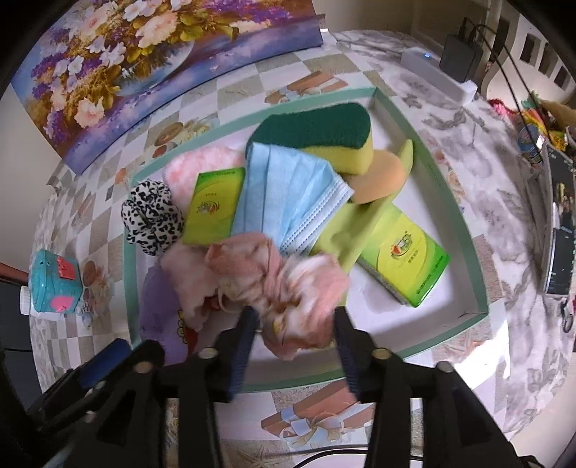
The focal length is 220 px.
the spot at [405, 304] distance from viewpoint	14.1 centimetres
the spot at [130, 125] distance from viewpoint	28.3 centimetres
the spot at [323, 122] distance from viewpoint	14.3 centimetres
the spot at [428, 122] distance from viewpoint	17.9 centimetres
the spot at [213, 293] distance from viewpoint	14.8 centimetres
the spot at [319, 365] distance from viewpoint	15.0 centimetres
